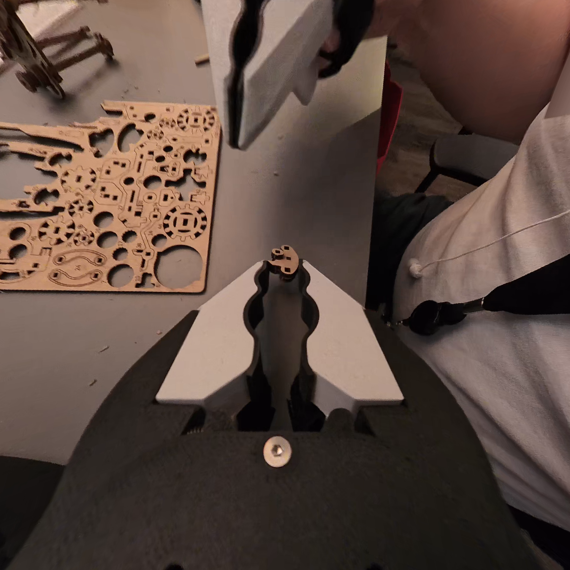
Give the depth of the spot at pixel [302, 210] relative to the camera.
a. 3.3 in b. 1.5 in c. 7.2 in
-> c. 7.2 in
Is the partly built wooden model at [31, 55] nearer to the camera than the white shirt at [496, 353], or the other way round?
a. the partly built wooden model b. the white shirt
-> b. the white shirt
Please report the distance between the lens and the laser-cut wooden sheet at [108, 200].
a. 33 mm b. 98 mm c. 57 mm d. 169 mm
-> d. 169 mm
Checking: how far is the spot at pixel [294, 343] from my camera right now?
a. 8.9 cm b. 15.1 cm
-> b. 15.1 cm
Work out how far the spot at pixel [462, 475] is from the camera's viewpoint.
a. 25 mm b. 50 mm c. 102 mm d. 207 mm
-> b. 50 mm
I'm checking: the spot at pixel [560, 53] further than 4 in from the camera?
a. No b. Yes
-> b. Yes
